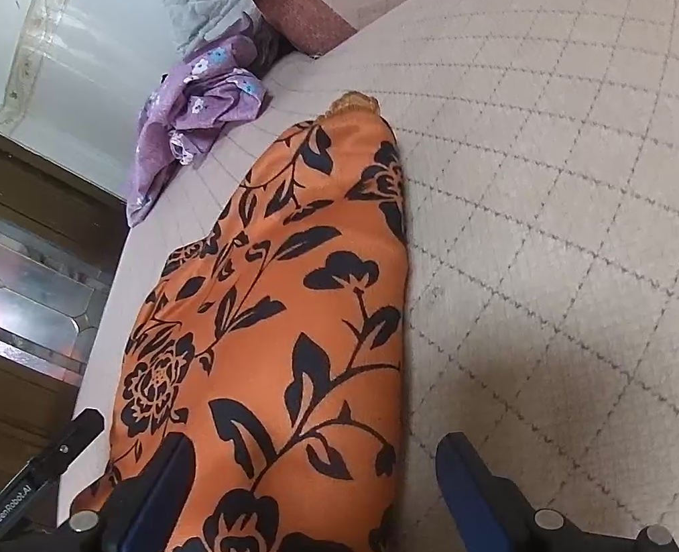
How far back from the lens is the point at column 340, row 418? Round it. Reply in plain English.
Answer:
The point at column 340, row 418 sits 14 cm from the camera.
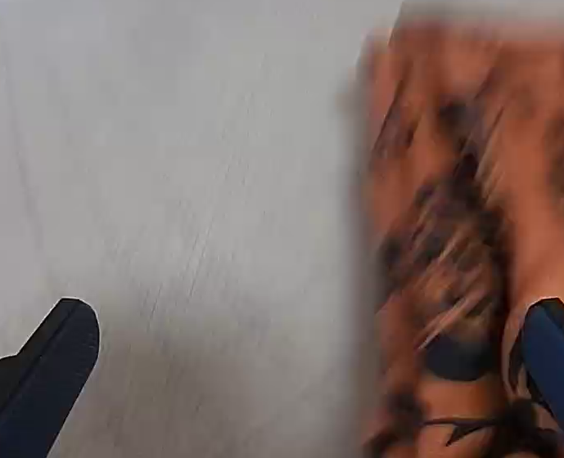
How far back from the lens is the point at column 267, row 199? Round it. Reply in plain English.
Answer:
The point at column 267, row 199 sits 23 cm from the camera.
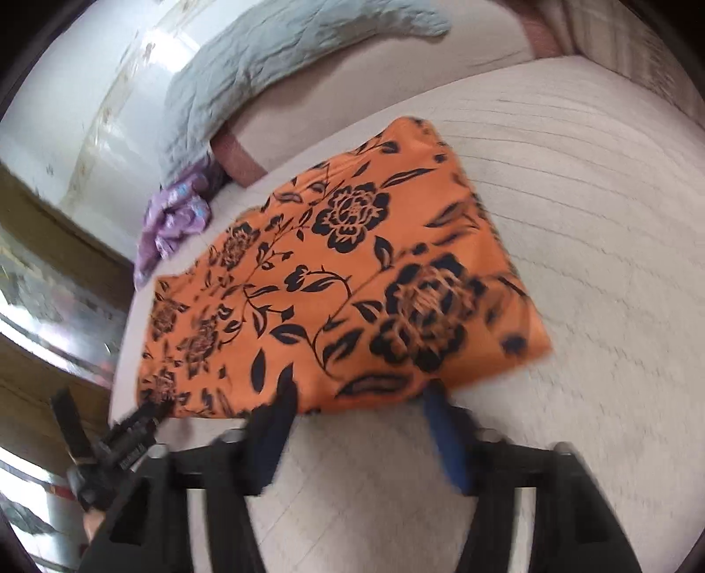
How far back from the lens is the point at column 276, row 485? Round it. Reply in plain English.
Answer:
The point at column 276, row 485 sits 17 cm from the camera.
